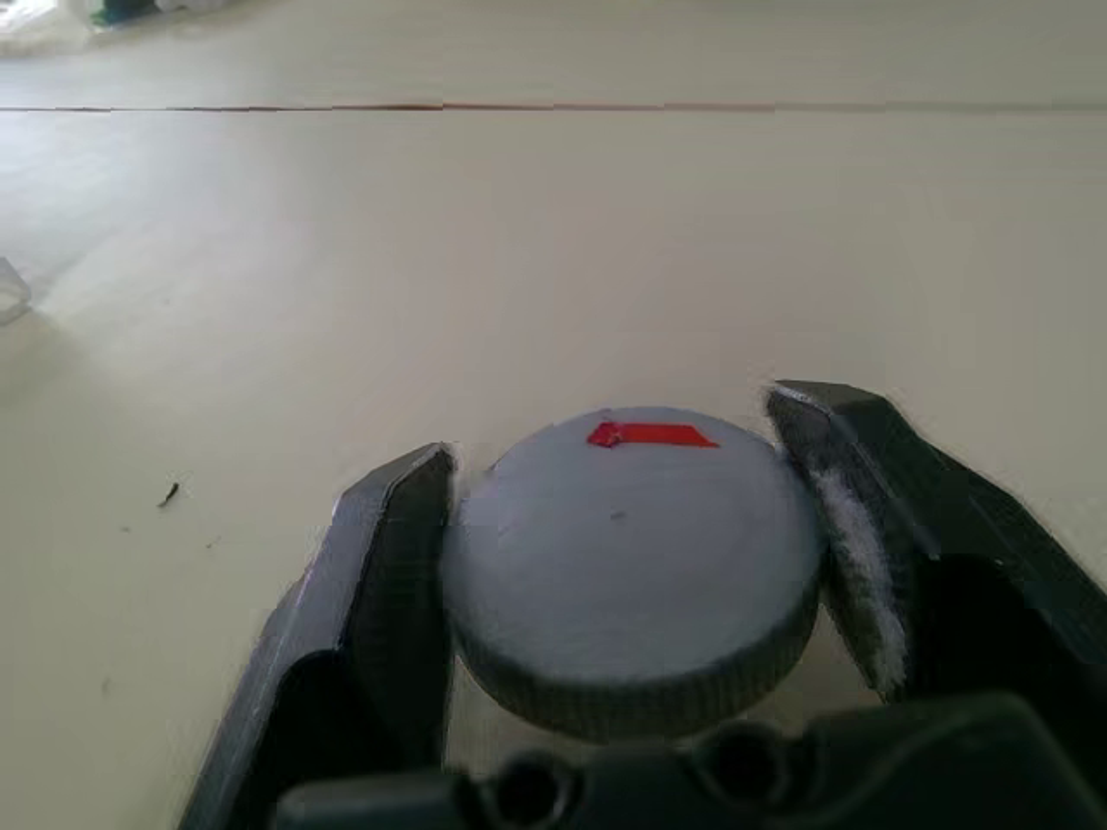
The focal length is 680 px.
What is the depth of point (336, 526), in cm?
7.9
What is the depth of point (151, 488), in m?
0.14
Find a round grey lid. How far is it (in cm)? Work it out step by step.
Location: (632, 554)
Edges: (444, 587), (822, 561)
Apparent size = sqrt((822 - 444)^2 + (587 - 561)^2) = 379 px
True size: about 4.4 cm
Depth = focal length * true size / apparent size = 680 * 4.4 / 379 = 7.9 cm
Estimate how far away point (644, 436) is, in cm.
9.3
